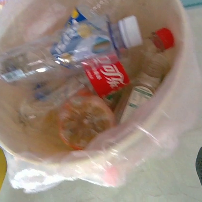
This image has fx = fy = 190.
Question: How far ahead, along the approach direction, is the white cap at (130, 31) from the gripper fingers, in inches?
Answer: 5.5 inches.

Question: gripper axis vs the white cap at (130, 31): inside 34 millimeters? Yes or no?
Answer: no

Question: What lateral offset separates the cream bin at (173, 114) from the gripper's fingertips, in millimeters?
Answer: 62 millimeters to the right, approximately.

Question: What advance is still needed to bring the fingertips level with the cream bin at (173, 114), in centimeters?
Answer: Close to 6.7 centimeters.

